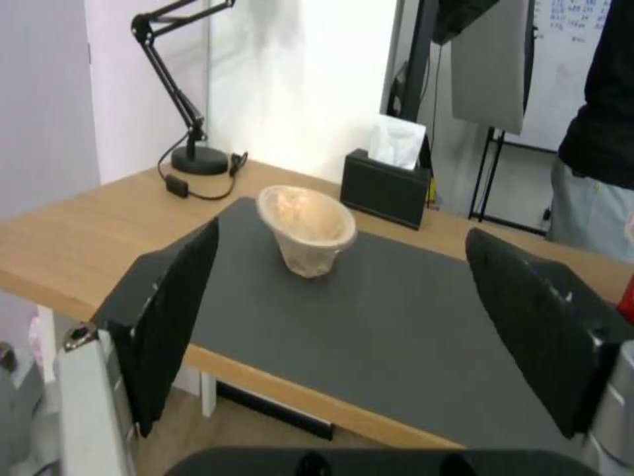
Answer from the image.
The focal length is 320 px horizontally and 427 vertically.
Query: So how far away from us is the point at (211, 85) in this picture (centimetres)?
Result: The point at (211, 85) appears at a camera distance of 98.7 centimetres.
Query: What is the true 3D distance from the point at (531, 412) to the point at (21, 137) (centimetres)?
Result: The 3D distance between the point at (531, 412) and the point at (21, 137) comes to 121.5 centimetres.
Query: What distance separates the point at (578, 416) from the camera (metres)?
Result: The point at (578, 416) has a depth from the camera of 0.076 metres.
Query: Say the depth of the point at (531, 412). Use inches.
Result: The camera is separated from the point at (531, 412) by 14.2 inches.
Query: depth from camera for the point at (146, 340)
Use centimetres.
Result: From where the picture was taken, the point at (146, 340) is about 8.0 centimetres away.
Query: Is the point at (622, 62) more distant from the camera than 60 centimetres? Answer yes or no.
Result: yes
